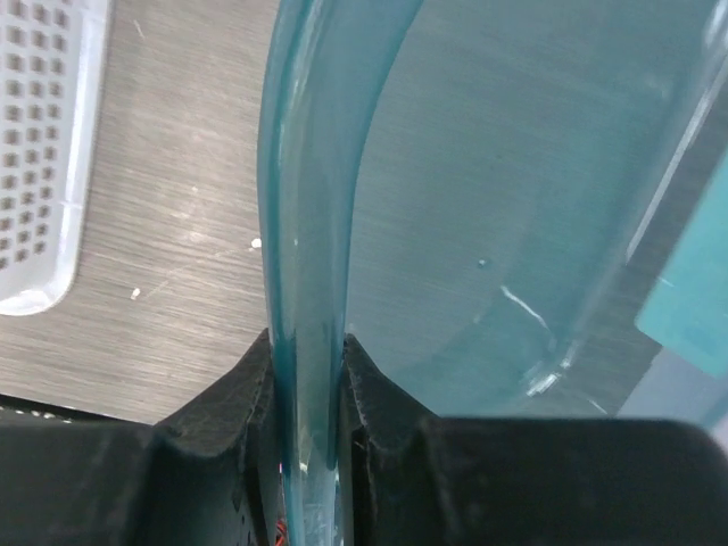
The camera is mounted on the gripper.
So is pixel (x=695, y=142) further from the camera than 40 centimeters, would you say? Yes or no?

no

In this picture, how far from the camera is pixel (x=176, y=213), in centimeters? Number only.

27

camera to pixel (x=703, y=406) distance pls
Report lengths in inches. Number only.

15

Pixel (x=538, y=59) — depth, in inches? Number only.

11

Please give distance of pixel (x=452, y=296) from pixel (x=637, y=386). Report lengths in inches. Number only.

7

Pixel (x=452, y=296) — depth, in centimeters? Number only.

32

